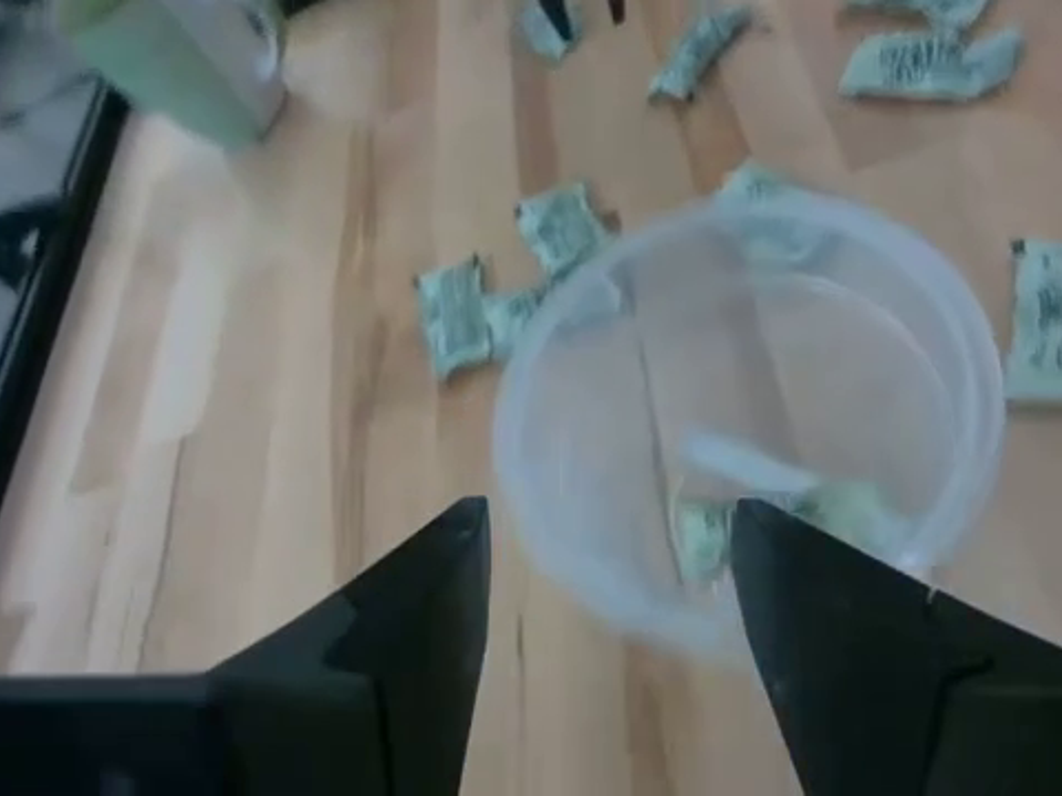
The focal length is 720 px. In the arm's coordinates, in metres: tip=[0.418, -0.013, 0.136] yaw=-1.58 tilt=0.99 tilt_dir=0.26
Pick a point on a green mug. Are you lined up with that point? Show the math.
Green mug: pixel (184, 54)
Spot straight below the gripper: (674, 604)
Error right in the picture ≈ -0.233 m
Error up in the picture ≈ 0.326 m
Picture right, in the arm's axes = (cos(yaw), sin(yaw)) = (cos(-1.58), sin(-1.58)) = (-0.009, -1.000)
Picture up, in the arm's axes = (-sin(yaw), cos(yaw)) = (1.000, -0.009)
Move = error right × picture right + error up × picture up = -0.233 × (-0.009, -1.000) + 0.326 × (1.000, -0.009) = (0.328, 0.230) m
New position = tip + move = (0.418, -0.013) + (0.328, 0.230) = (0.746, 0.217) m
Length of the move = √(0.328² + 0.230²) = 0.401 m
Lined up (within 0.02 m)? 0.401 ≥ 0.02, so no
